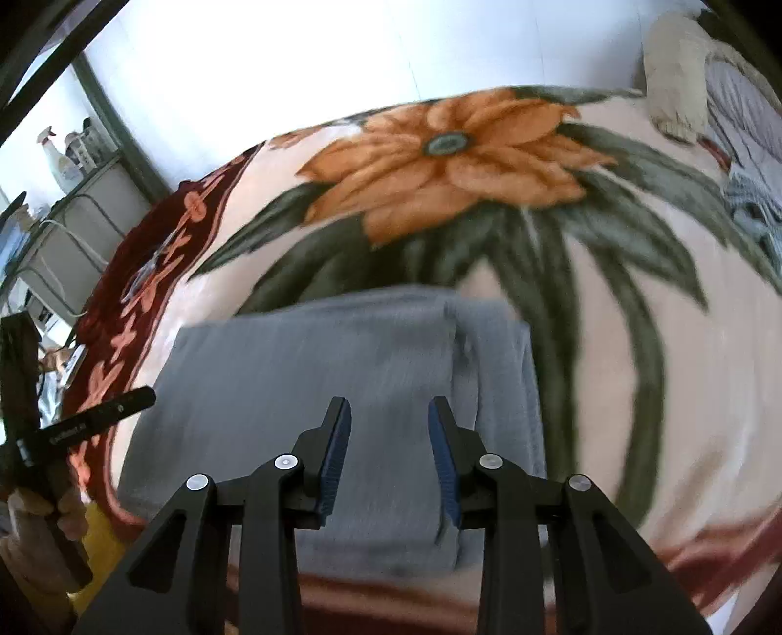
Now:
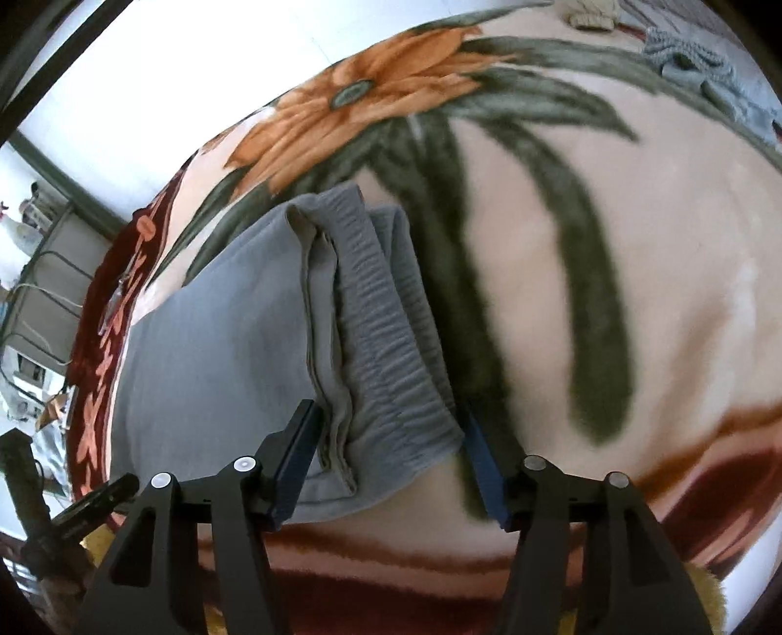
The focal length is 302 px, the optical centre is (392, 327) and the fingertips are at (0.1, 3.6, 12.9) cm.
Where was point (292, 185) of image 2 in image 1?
[398, 244]
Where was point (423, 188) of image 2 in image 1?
[544, 313]
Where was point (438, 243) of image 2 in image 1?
[552, 374]
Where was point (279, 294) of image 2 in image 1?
[418, 386]
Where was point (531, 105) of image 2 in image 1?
[632, 242]
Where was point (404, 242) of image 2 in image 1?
[532, 370]
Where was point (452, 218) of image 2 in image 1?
[567, 354]
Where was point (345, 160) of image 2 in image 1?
[461, 241]
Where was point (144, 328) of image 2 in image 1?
[201, 336]
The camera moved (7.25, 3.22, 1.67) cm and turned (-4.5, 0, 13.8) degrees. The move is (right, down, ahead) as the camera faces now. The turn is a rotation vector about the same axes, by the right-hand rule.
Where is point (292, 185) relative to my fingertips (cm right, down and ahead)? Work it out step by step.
Same point in image 1: (398, 244)
Lens distortion: too large to triangulate
Estimated depth ≈ 23.3 cm
Right of the camera ≈ -8.7 cm
Down from the camera ≈ -12.5 cm
Offset = (right, down, depth) - fingertips = (-8.7, -12.5, 23.3) - (0.1, 3.6, 12.9) = (-8.8, -16.1, 10.4) cm
If I closed now, would that point be between the fingertips? no
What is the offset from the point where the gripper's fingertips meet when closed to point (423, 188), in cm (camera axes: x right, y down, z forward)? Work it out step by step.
Same point in image 1: (544, 313)
Lens distortion: too large to triangulate
Estimated depth ≈ 15.6 cm
Right of the camera ≈ 1.8 cm
Down from the camera ≈ -7.8 cm
Offset = (right, down, depth) - fingertips = (1.8, -7.8, 15.6) - (0.1, 3.6, 12.9) = (1.7, -11.4, 2.7) cm
If I closed now, would that point be between the fingertips? no
